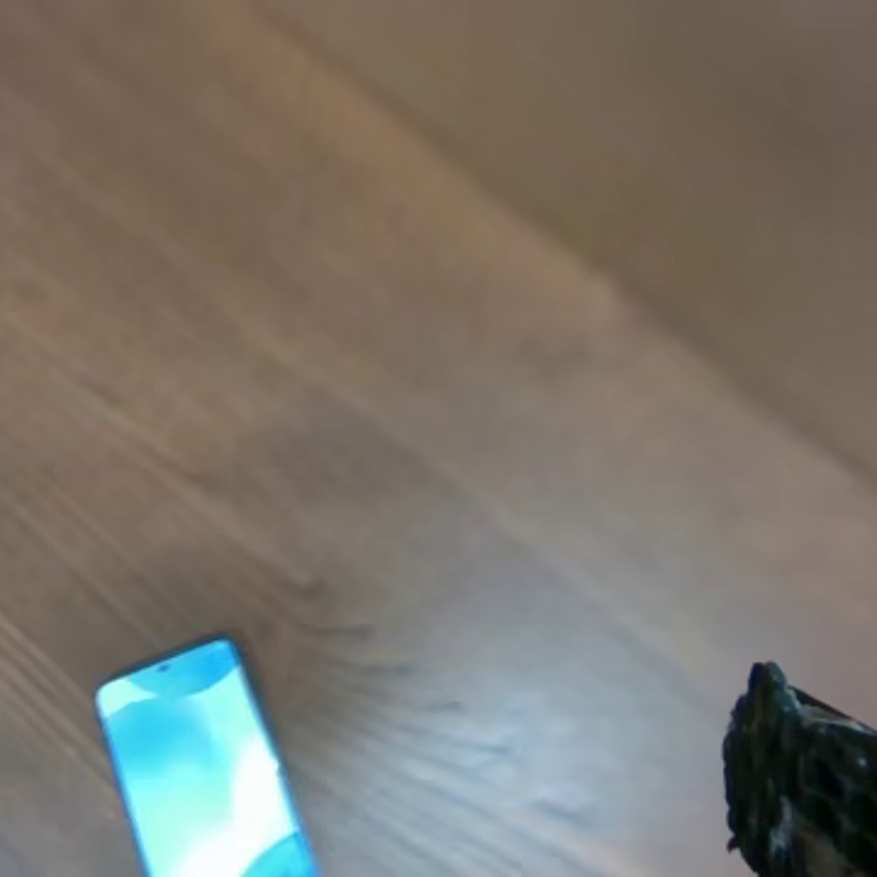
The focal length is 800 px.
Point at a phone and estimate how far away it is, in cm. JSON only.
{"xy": [196, 756], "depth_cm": 38.8}
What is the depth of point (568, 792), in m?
0.402
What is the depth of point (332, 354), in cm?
46.1
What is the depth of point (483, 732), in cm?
40.7
